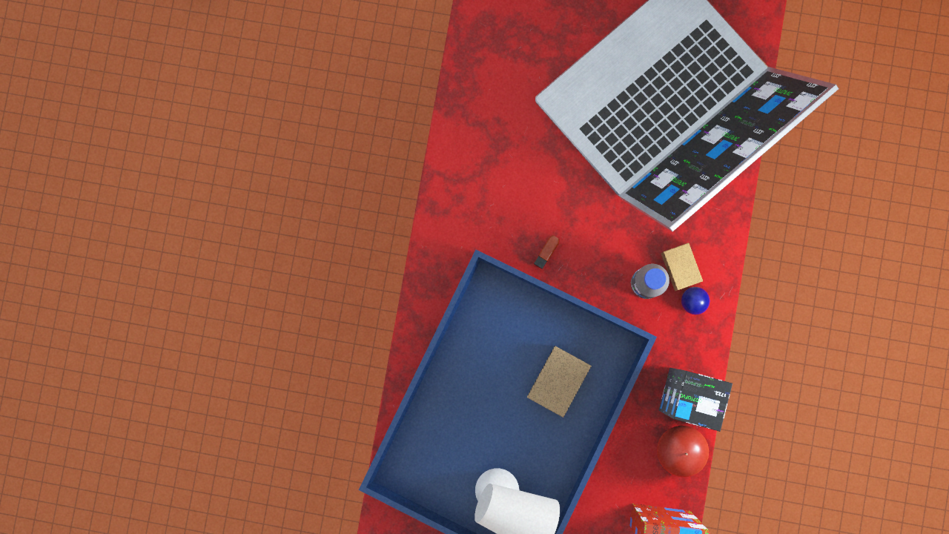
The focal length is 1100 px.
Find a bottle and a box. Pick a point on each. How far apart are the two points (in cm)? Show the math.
Bottle: pixel (649, 281), depth ≈ 159.2 cm
Box: pixel (695, 398), depth ≈ 152.1 cm
Difference across the image ≈ 16.8 cm
Depth difference = 159.2 − 152.1 = 7.1 cm
Total distance = √(difference across the image² + depth difference²) = √(16.8² + 7.1²) = 18.2 cm
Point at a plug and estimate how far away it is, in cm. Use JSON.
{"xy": [547, 251], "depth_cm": 171.8}
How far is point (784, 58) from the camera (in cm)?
240.2
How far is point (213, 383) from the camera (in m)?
2.422
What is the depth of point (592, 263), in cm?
172.8
